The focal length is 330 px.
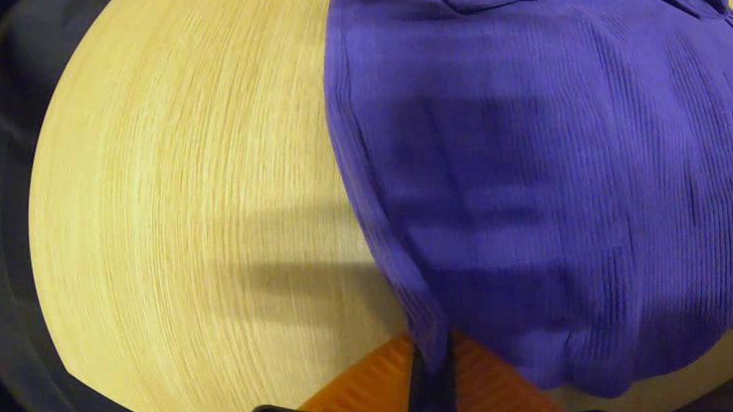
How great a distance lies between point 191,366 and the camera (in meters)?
0.15

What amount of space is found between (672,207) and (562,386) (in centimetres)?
12.4

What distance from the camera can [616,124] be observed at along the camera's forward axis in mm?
119

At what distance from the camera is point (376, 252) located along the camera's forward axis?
13.4 centimetres

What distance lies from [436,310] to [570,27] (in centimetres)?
18.8

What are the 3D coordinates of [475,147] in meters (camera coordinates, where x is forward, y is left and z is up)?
(0.135, -0.048, 0.030)

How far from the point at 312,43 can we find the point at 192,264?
0.15 meters

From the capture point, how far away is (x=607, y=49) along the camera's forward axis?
0.401ft

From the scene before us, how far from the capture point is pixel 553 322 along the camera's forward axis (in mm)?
118

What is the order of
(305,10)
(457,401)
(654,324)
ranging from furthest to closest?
(305,10)
(654,324)
(457,401)

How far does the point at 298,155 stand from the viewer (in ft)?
0.51

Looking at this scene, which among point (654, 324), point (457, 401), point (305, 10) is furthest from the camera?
point (305, 10)

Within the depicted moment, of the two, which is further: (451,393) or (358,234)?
(358,234)

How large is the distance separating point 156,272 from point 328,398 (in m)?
0.14

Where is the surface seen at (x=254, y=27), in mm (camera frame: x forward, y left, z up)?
(169, 79, 129)

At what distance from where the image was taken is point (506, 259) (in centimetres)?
12.5

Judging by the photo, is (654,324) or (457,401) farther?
(654,324)

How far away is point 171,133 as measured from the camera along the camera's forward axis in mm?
169

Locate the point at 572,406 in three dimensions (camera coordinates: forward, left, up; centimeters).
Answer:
(11.8, -10.8, -13.0)

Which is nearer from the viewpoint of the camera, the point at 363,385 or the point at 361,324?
the point at 363,385

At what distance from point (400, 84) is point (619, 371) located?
7.73 inches

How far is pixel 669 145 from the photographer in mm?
109

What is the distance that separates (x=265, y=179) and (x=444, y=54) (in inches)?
4.49
